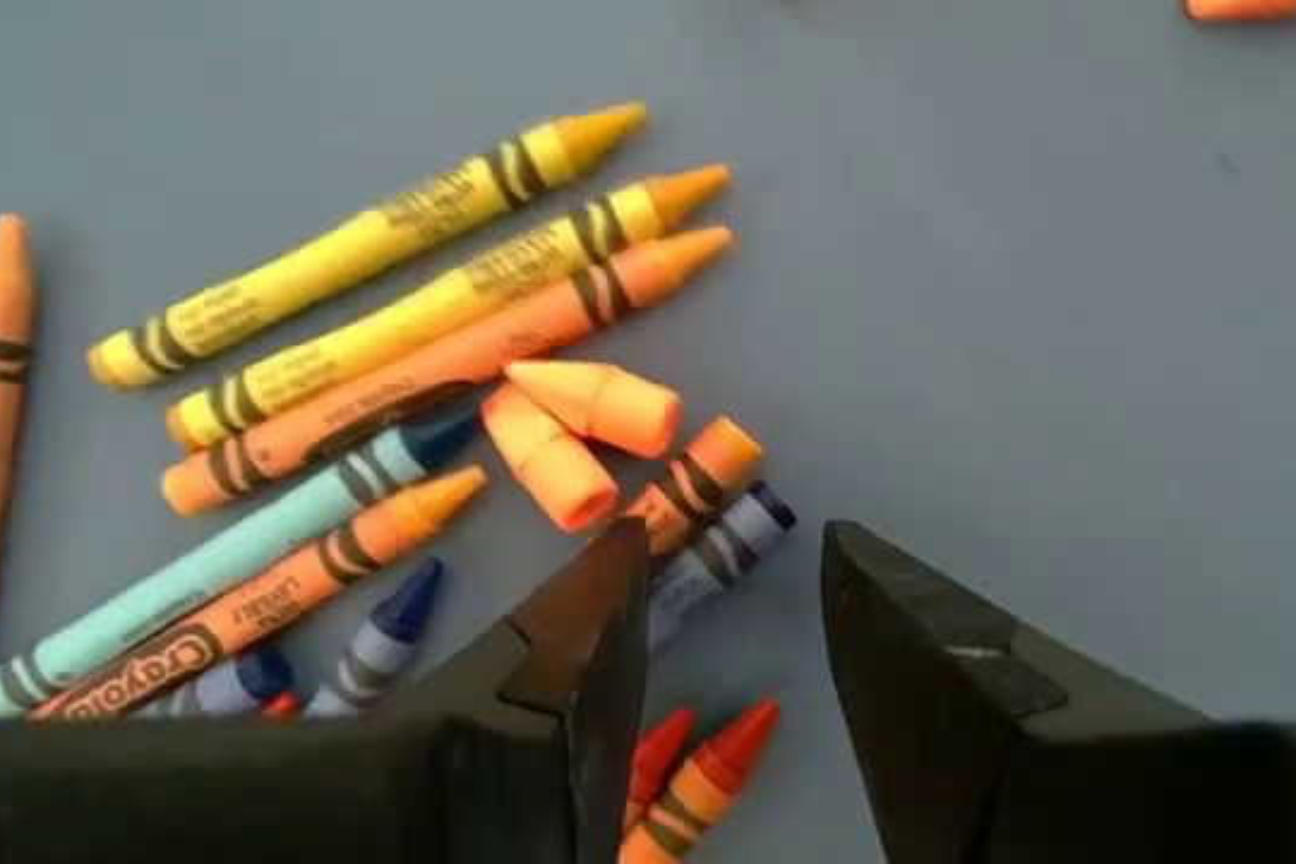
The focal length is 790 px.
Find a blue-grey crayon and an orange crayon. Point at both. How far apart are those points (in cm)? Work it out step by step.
Blue-grey crayon: pixel (380, 649), depth ≈ 11.3 cm
Orange crayon: pixel (586, 301), depth ≈ 11.1 cm
Difference in the image plane ≈ 5.8 cm
Depth difference = 11.3 - 11.1 = 0.2 cm
Distance = sqrt(difference in the image plane^2 + depth difference^2) = sqrt(5.8^2 + 0.2^2) = 5.8 cm
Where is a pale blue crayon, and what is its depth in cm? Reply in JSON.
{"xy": [402, 454], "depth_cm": 11.3}
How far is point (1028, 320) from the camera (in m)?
0.109
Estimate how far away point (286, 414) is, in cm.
11.4
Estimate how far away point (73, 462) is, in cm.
12.2
